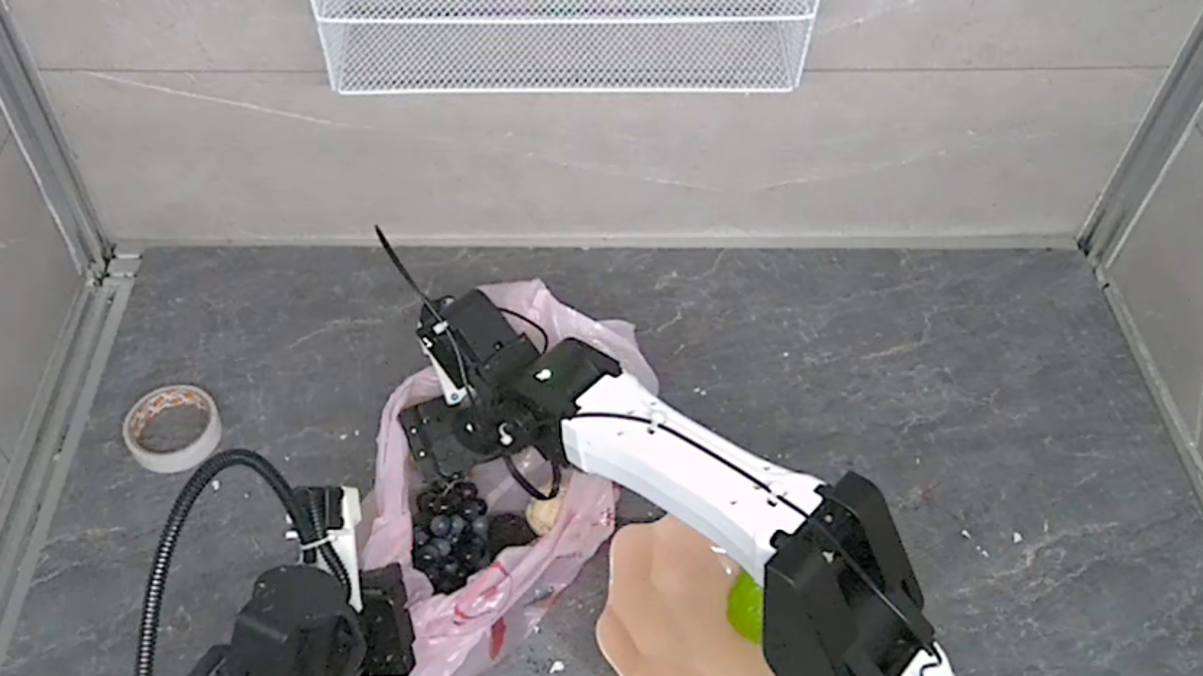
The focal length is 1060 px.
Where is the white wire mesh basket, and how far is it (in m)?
(419, 7), 0.955 m
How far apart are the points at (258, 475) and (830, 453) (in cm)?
59.6
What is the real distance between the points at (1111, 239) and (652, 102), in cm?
57.9
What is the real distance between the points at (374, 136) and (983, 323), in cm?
70.1
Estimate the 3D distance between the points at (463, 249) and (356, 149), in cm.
16.7
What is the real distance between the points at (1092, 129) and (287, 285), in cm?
90.5
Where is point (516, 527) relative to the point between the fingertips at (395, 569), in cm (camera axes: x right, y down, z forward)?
9.5, -1.7, 9.5
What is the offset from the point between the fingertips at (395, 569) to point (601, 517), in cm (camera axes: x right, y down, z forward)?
16.9, -3.8, 2.9
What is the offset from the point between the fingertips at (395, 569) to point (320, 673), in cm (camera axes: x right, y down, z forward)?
-2.0, 2.5, -18.9
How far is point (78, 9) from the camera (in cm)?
102.2
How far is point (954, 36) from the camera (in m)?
1.058
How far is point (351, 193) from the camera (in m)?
1.209
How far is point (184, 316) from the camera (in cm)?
116.8
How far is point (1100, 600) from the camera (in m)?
0.957
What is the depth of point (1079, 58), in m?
1.079
